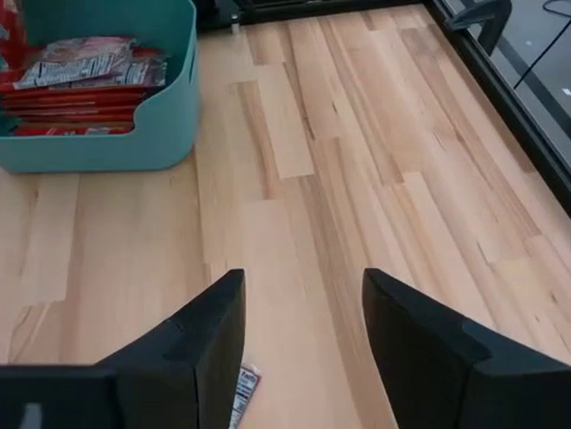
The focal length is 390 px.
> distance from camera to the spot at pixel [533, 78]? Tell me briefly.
Its depth is about 189.2 centimetres.
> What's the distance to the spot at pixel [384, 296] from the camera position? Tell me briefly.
Its depth is about 8.9 centimetres.
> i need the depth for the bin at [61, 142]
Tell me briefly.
I'd estimate 38.1 centimetres.
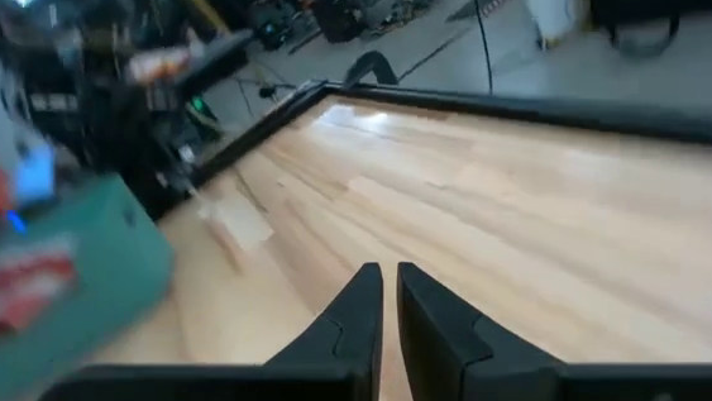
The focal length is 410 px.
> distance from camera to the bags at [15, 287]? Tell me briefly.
Its depth is about 45.0 centimetres.
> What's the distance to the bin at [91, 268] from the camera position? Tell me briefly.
Its depth is about 41.7 centimetres.
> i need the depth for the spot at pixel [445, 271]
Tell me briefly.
I'd estimate 30.8 centimetres.
